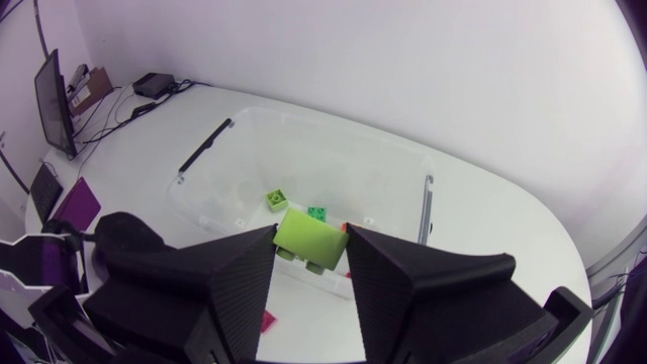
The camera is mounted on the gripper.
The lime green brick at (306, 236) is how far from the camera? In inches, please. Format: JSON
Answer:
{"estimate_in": 3.8}
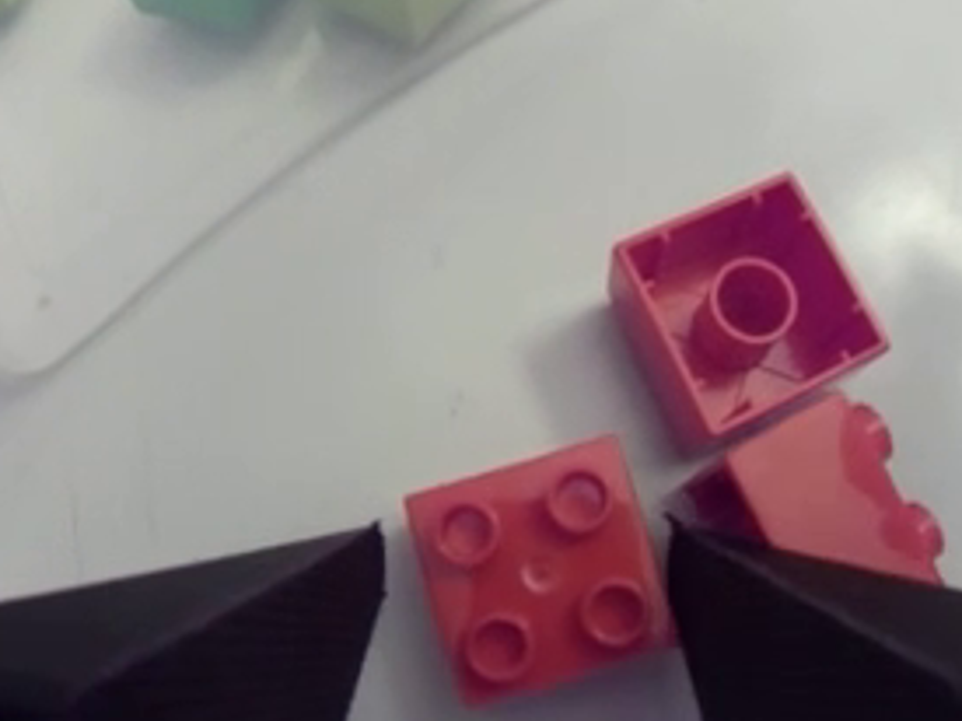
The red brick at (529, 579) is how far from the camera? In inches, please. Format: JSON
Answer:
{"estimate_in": 4.1}
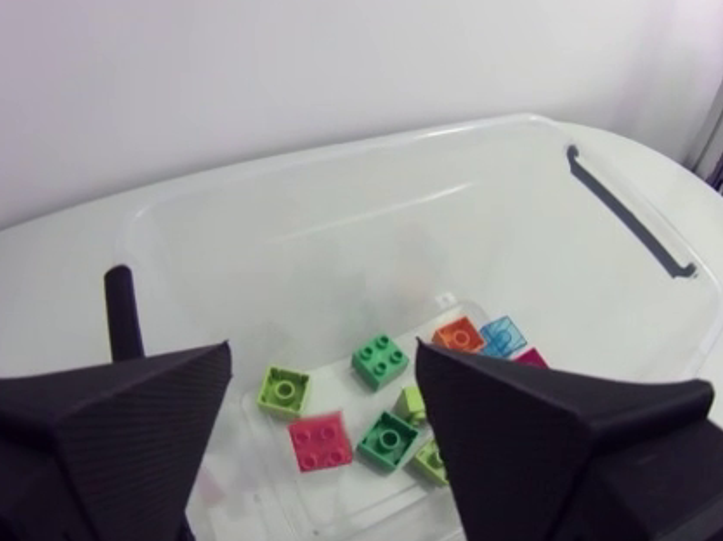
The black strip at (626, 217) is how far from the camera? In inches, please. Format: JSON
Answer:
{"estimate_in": 7.7}
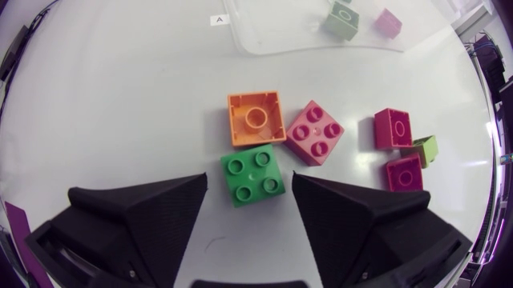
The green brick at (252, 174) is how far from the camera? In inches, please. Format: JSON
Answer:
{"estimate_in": 4.0}
